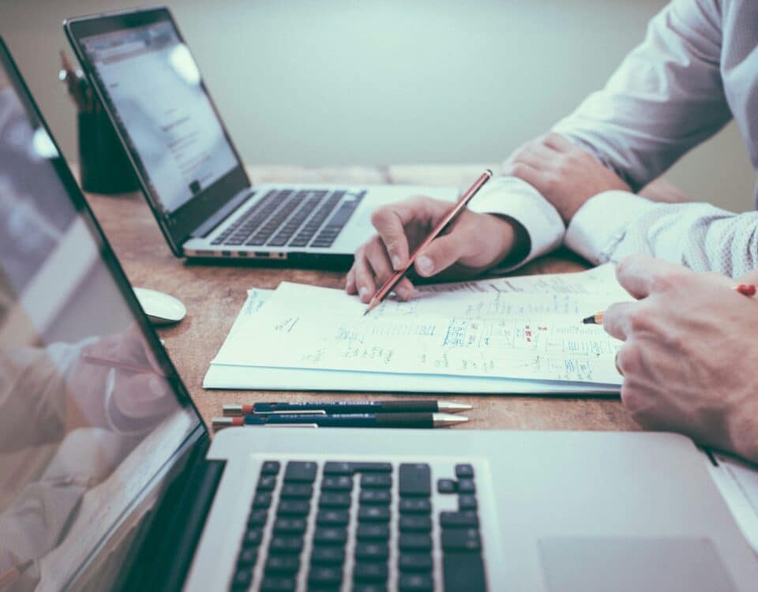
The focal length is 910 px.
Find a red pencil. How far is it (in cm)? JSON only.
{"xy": [428, 240], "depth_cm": 63.4}
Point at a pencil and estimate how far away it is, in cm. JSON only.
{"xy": [738, 288], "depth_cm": 50.8}
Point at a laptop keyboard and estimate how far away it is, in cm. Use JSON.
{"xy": [291, 219], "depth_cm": 76.5}
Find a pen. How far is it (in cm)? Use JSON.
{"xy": [347, 420], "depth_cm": 48.9}
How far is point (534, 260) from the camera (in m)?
0.72
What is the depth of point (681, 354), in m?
0.49
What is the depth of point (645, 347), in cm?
50.0
